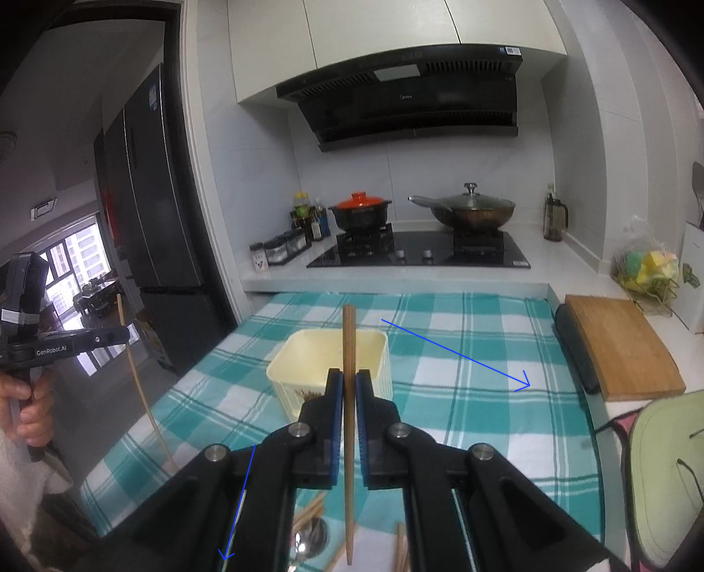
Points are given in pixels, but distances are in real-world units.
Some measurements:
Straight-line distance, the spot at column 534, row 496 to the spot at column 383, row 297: 72.4 cm.
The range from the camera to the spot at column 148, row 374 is 183.2 cm.
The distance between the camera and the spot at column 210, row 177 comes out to 77.4 cm.
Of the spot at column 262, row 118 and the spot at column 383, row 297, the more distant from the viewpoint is the spot at column 262, row 118.
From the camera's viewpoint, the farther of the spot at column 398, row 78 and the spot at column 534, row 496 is the spot at column 398, row 78.
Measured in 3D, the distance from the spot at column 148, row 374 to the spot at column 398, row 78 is 265.4 cm.
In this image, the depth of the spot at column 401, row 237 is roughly 110.1 cm.
